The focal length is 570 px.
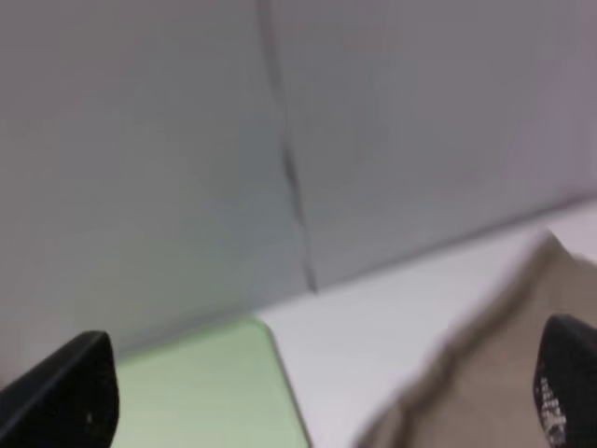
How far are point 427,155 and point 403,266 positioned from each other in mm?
164

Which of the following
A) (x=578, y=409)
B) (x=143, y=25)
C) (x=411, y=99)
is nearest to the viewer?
(x=578, y=409)

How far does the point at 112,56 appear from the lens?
493 mm

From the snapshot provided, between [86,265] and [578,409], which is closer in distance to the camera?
[578,409]

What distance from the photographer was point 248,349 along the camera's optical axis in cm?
67.8

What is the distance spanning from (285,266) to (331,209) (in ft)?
0.329

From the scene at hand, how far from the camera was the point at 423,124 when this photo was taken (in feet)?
2.068

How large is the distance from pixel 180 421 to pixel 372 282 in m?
0.290

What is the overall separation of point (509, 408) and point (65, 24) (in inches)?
20.31

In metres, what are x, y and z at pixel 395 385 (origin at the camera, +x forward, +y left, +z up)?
(0.597, -0.103, -0.171)

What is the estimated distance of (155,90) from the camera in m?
0.521

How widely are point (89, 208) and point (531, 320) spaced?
48.2 cm

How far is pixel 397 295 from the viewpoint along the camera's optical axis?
0.710 metres

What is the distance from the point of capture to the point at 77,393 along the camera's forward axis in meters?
0.093

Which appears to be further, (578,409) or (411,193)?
(411,193)

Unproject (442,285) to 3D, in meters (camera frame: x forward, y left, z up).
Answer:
(0.710, -0.180, -0.079)

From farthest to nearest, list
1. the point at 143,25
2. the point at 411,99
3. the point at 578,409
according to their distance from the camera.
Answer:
the point at 411,99 → the point at 143,25 → the point at 578,409

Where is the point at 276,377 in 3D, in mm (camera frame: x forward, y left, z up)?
(636, 24, -174)

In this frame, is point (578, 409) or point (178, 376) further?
point (178, 376)

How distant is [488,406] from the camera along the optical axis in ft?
1.770

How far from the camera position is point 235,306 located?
729mm

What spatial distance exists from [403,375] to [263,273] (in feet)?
0.691

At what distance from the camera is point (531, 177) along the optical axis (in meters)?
0.726
